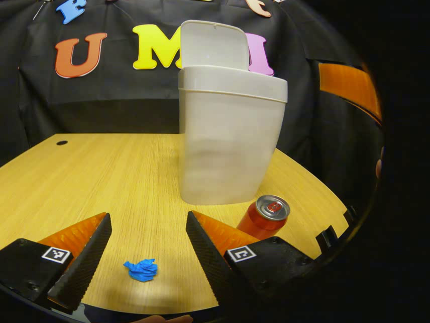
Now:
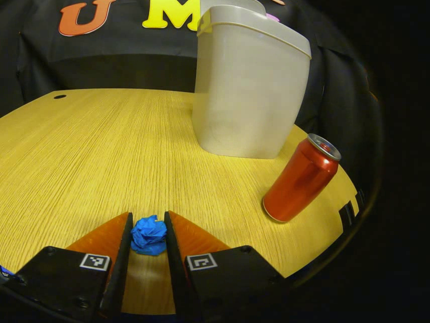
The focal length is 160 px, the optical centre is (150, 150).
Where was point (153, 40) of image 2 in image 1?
[144, 83]
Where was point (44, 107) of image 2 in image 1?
[49, 155]
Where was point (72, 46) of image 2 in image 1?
[69, 89]
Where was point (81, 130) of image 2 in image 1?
[82, 184]
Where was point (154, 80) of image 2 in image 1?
[148, 123]
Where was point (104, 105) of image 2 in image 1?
[102, 155]
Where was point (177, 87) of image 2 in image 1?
[168, 130]
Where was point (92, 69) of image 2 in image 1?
[90, 113]
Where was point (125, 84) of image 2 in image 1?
[122, 128]
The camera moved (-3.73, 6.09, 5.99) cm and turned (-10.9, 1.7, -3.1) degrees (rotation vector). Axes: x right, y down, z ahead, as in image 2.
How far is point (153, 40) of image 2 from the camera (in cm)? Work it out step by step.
Same point in image 1: (144, 83)
Lens distortion: too large to triangulate
Depth by eye: about 51.5 cm
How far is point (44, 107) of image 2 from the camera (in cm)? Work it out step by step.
Same point in image 1: (49, 155)
Lens distortion: too large to triangulate
Depth by eye: about 41.8 cm
